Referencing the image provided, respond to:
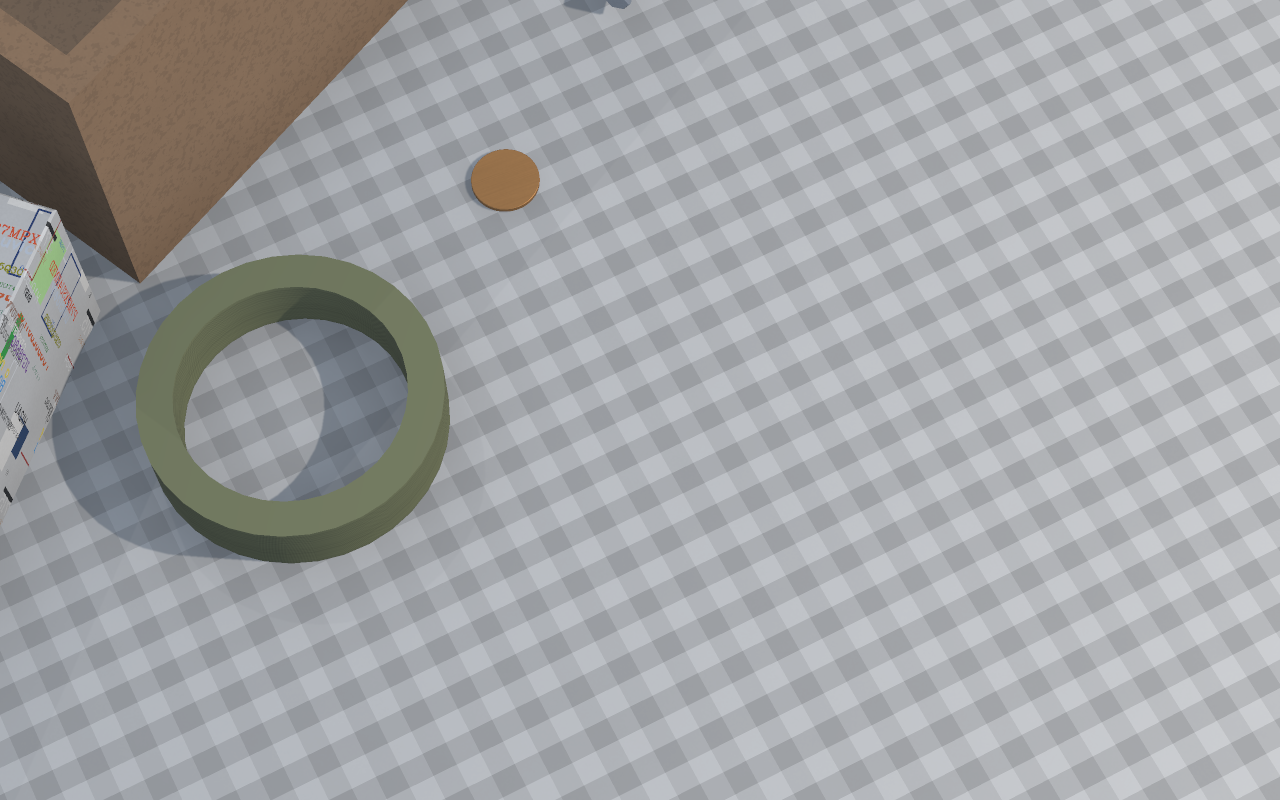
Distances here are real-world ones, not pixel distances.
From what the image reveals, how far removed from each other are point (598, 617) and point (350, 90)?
214 mm

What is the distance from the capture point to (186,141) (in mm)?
875

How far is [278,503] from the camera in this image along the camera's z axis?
849mm

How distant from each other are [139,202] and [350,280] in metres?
0.073

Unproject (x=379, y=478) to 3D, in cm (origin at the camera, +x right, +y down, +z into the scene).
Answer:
(-8.3, 2.5, 85.2)

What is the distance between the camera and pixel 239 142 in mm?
908

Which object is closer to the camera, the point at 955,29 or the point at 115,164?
the point at 115,164

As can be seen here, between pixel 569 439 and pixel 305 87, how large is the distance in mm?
158

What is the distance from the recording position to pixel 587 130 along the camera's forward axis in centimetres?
93.1

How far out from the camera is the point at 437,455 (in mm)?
870

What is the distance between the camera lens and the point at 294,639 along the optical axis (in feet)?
2.807

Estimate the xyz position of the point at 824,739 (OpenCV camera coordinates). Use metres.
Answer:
(0.058, 0.106, 0.841)

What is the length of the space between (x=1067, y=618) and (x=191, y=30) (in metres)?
0.333

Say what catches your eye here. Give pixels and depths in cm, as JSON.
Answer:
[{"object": "coin", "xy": [505, 180], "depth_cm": 92.1}]

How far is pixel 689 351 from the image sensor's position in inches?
35.28

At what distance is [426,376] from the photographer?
0.867m

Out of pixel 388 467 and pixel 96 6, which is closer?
pixel 388 467
